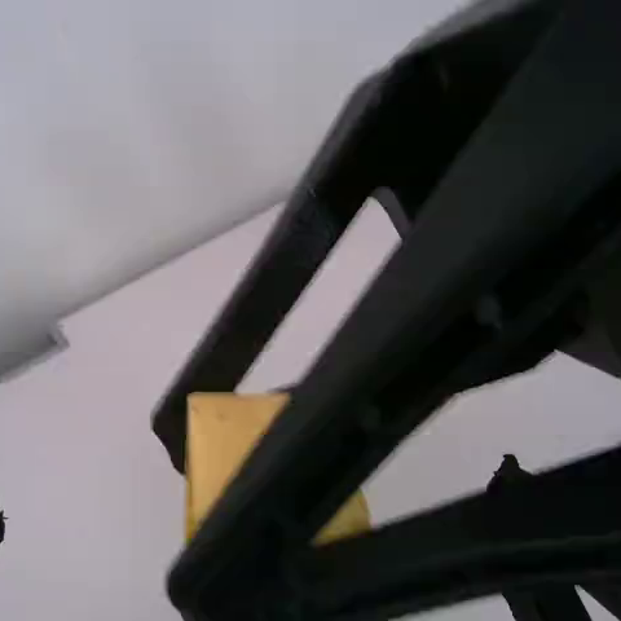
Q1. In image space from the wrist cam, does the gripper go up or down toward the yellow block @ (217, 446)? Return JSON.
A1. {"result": "up"}

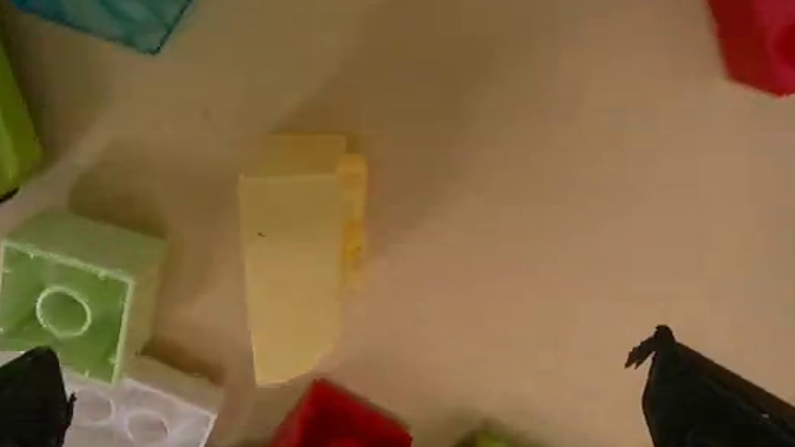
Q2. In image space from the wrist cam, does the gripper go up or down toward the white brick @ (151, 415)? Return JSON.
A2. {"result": "down"}

